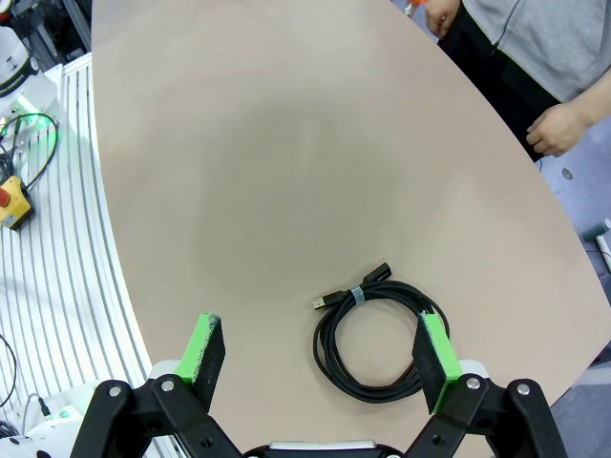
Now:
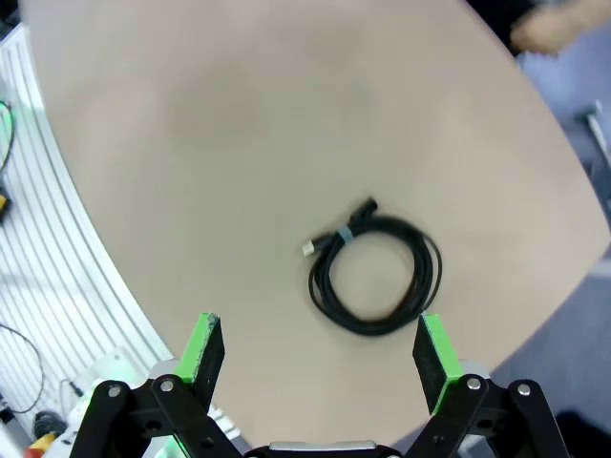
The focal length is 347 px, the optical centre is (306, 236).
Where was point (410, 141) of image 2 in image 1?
[427, 220]
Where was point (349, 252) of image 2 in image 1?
[357, 315]
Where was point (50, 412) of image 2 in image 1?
[8, 425]
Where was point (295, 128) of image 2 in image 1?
[323, 193]
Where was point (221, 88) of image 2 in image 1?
[261, 146]
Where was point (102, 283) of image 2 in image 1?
[101, 313]
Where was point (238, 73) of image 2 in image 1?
[279, 137]
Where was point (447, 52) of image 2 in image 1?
[468, 146]
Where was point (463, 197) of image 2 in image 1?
[474, 276]
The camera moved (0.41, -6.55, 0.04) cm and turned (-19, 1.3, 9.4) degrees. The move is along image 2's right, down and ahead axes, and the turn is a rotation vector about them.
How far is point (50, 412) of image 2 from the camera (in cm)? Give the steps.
Match in image 1: (8, 425)
Lens distortion: too large to triangulate
Depth ≈ 50.5 cm
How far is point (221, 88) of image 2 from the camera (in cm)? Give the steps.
Match in image 1: (261, 146)
Lens distortion: too large to triangulate
Depth ≈ 37.8 cm
